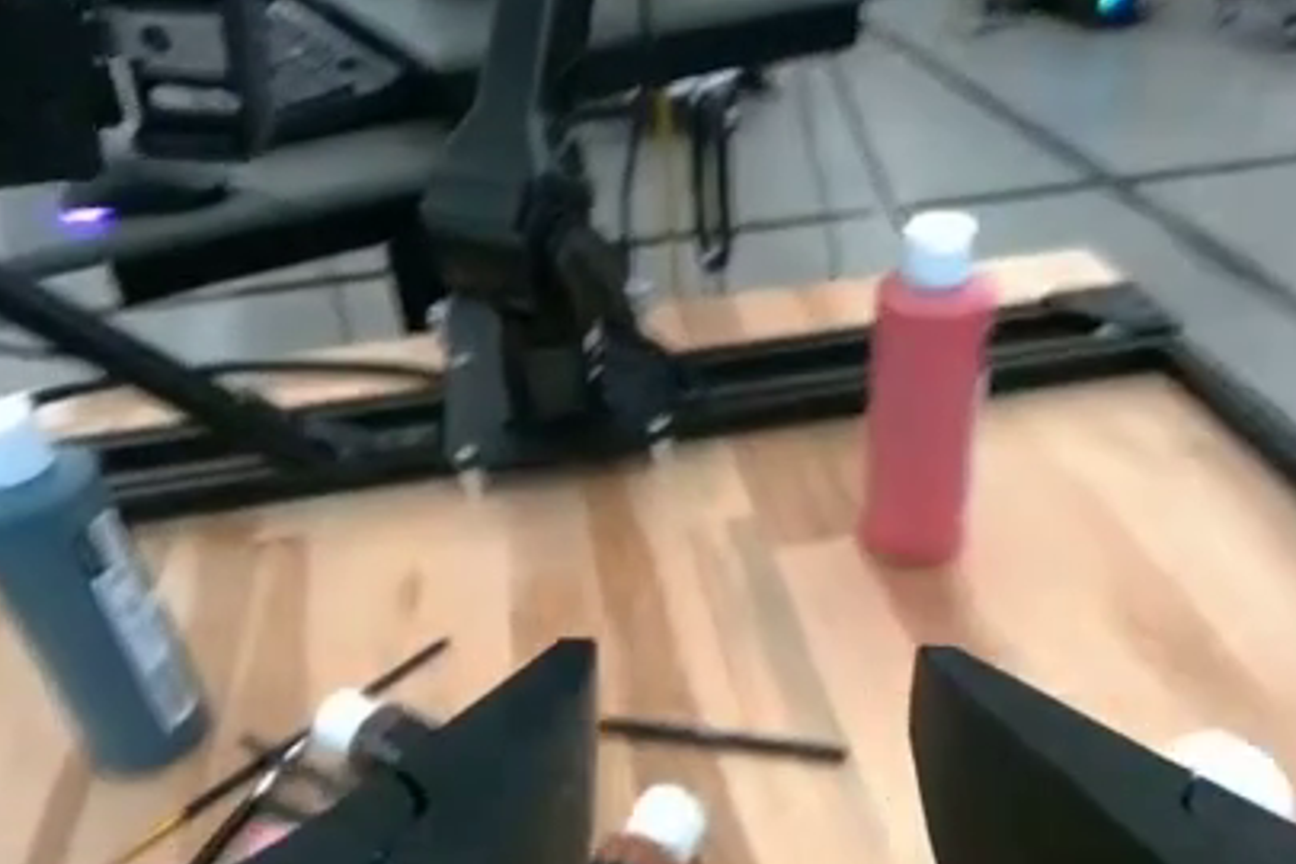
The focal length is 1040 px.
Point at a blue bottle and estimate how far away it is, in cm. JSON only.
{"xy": [30, 513], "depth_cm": 35.2}
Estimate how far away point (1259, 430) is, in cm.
55.3
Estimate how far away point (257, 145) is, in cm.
24.9
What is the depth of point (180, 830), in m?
0.405
